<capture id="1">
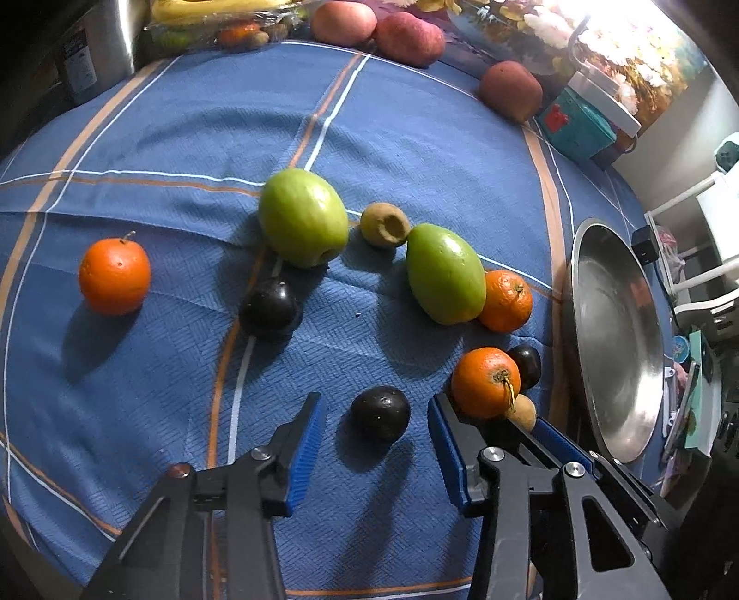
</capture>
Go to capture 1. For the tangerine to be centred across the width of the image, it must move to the left.
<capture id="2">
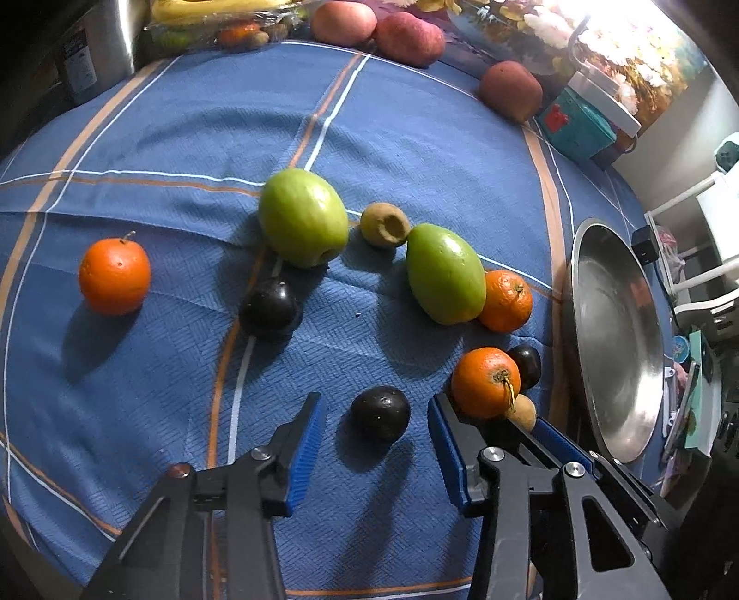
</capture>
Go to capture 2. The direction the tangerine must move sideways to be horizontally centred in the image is left.
